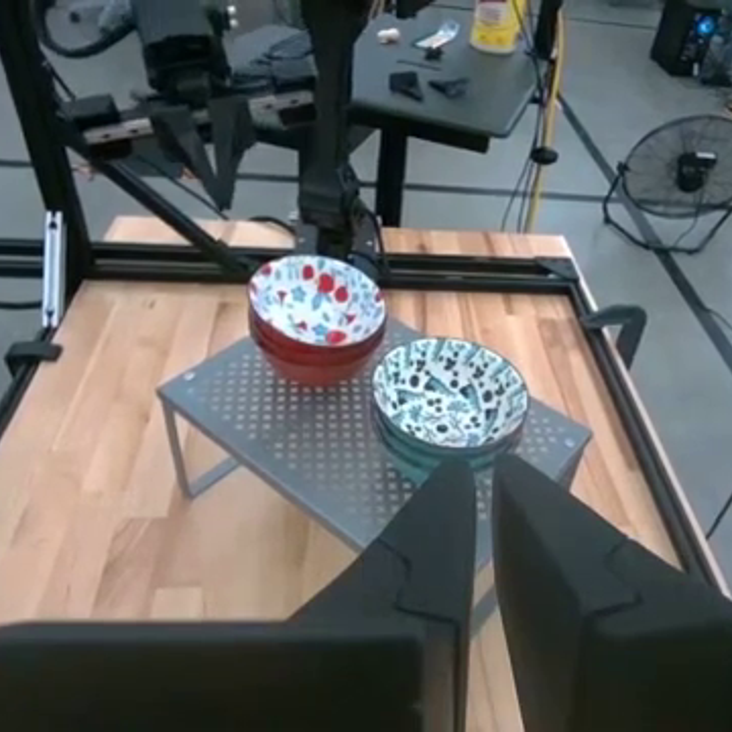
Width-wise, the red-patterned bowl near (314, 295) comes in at 114 mm.
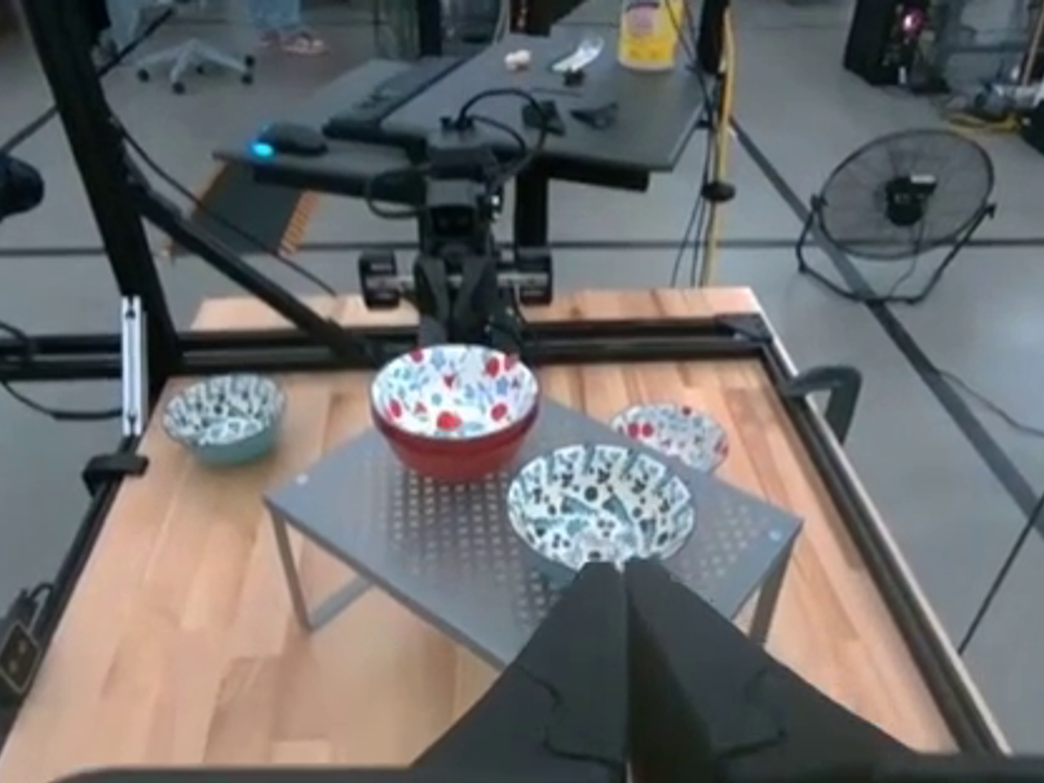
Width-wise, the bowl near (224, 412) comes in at 113 mm.
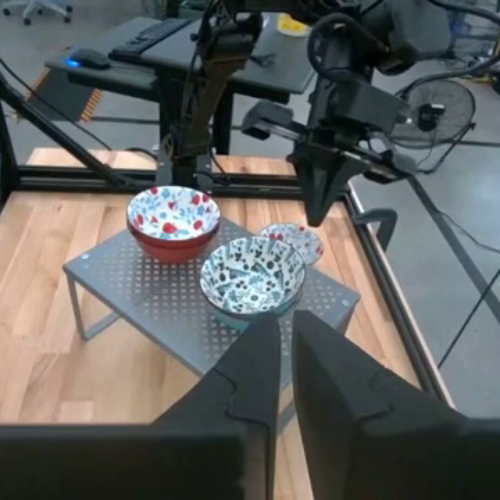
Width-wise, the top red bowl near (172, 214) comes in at 118 mm.
